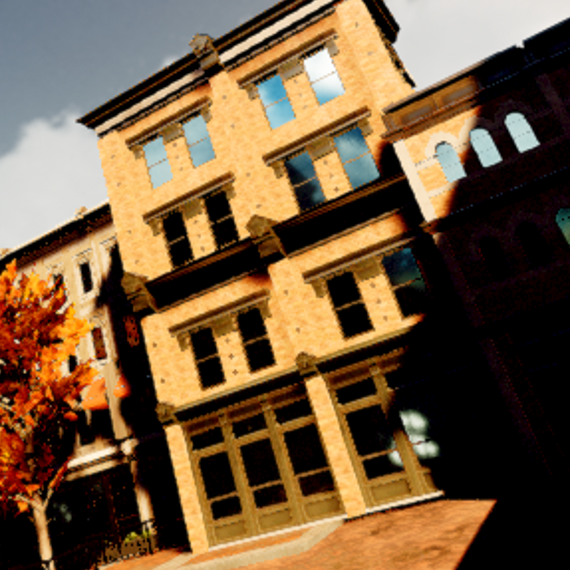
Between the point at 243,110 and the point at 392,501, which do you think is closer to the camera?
the point at 392,501

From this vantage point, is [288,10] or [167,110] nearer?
[288,10]

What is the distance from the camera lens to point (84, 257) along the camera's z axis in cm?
2848

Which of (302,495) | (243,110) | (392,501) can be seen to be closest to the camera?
(392,501)

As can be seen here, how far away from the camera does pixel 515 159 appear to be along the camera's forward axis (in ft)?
55.0

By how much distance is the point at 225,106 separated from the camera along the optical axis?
20998 millimetres

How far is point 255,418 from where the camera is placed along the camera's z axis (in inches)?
794

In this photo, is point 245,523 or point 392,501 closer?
point 392,501

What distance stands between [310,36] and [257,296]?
28.5ft

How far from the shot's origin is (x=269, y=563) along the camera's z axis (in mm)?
16524

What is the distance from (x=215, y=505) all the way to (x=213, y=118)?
12133 mm

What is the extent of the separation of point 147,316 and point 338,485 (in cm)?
786

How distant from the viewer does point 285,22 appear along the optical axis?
66.1ft

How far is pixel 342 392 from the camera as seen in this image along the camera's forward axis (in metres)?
19.1

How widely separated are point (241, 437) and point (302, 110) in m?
10.2

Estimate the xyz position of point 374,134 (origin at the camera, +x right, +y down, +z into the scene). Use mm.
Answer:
(2711, -4615, 19095)

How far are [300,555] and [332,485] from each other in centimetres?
311

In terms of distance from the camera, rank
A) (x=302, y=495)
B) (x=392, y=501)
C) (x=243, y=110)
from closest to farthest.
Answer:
(x=392, y=501) → (x=302, y=495) → (x=243, y=110)

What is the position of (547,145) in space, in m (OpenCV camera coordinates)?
(6.63, -3.61, 16.45)

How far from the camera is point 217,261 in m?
20.5

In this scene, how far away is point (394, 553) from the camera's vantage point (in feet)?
44.8

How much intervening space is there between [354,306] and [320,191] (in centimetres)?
361

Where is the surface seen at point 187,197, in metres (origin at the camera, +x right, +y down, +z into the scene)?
(-3.32, -3.01, 21.36)
